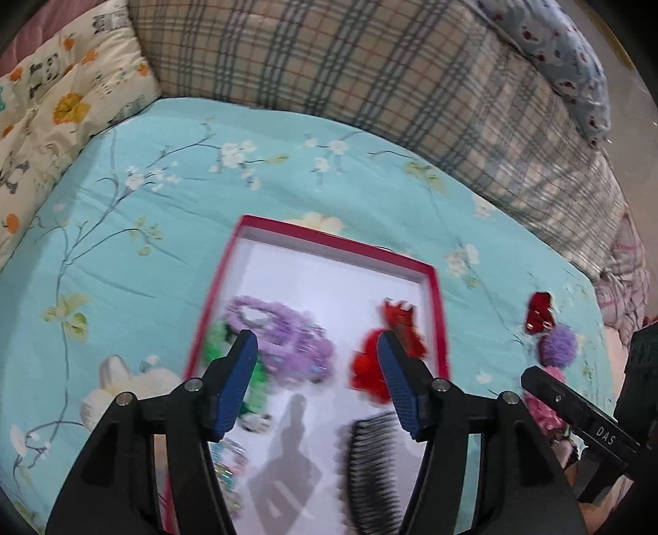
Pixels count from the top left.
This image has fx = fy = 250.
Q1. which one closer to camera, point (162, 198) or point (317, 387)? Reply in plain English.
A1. Going with point (317, 387).

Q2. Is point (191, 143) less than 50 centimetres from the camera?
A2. Yes

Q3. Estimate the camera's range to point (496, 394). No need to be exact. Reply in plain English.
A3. About 23 centimetres.

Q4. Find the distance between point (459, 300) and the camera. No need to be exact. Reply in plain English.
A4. The camera is 29 centimetres from point (459, 300).

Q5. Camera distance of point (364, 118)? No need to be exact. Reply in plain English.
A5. Its depth is about 34 centimetres.

